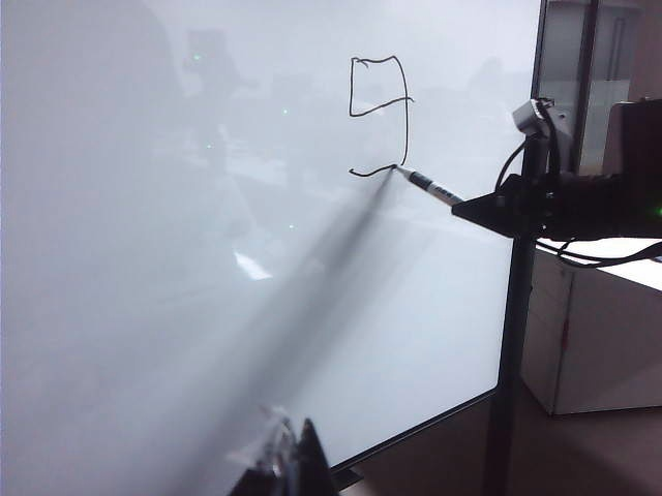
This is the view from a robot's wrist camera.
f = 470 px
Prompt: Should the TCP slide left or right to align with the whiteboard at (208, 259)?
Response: left

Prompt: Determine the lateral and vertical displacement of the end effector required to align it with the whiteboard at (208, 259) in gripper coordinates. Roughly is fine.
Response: 120 mm left, then 148 mm down

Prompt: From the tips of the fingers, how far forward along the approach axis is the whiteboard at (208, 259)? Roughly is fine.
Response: 323 mm

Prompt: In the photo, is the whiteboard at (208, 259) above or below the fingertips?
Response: above

